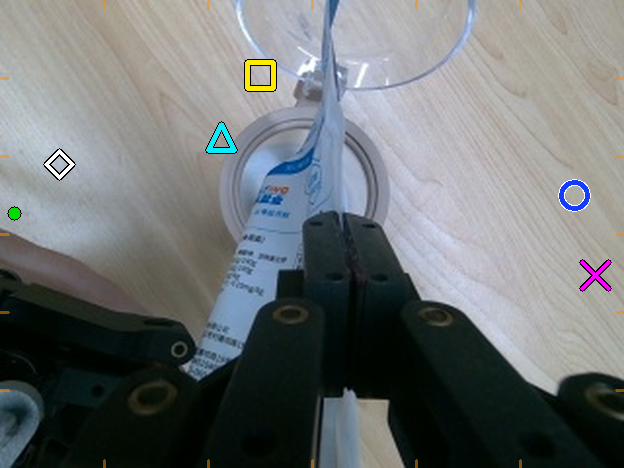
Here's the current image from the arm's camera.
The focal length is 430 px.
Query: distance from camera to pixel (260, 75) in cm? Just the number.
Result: 28.6
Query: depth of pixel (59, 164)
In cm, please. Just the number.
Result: 26.4
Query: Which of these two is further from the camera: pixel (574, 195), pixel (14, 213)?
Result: pixel (574, 195)
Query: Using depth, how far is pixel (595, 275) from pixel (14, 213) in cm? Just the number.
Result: 40.6
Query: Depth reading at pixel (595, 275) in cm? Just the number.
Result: 32.1
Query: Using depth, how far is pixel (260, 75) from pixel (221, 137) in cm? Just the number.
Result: 5.1
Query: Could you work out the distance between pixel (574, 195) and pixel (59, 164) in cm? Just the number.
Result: 36.1
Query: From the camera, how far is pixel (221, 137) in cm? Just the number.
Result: 28.0
